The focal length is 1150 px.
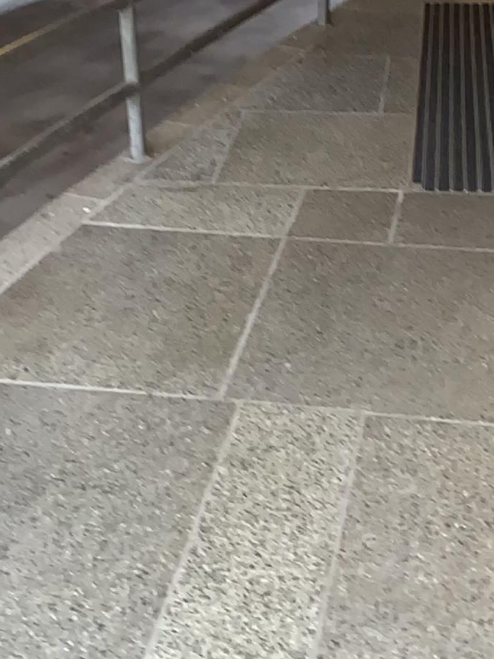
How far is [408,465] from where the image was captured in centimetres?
209

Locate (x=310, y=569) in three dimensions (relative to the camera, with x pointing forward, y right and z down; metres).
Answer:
(1.88, 0.10, 0.38)

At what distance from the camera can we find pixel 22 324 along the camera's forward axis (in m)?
2.55

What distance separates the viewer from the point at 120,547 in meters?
1.95

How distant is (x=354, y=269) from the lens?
269 cm

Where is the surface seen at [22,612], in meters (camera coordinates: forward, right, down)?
(1.83, -0.34, 0.42)

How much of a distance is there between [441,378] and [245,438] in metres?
0.42

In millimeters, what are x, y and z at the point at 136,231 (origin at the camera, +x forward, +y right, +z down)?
(2897, -276, -244)

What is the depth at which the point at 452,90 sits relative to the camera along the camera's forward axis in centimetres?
363

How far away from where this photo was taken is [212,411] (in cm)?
226

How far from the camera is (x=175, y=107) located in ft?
11.3

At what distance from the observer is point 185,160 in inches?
127

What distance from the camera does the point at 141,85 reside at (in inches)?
130
